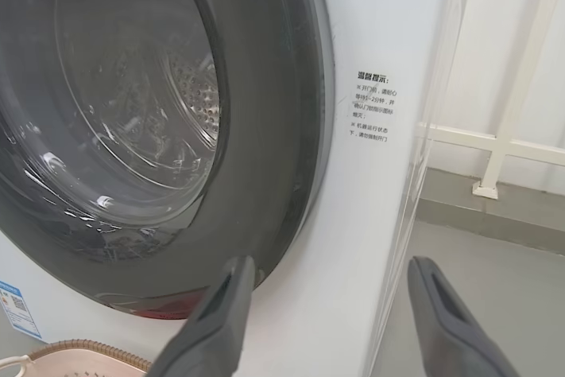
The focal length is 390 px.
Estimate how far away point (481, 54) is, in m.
1.064
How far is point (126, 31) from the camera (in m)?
0.371
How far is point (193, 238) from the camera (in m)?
0.373
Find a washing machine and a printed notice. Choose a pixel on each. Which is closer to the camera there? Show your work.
Washing machine: at (179, 70), depth ≈ 36.4 cm
Printed notice: at (373, 107), depth ≈ 27.7 cm
Compare the depths: 27.7 < 36.4
Answer: printed notice
